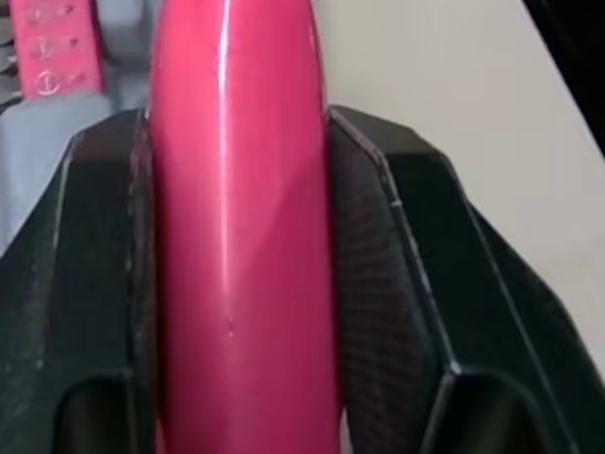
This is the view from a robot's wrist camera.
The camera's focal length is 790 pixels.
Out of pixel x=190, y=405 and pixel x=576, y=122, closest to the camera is pixel x=190, y=405.
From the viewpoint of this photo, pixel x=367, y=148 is 3.0 inches away.
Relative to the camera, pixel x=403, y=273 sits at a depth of 2.6 inches.
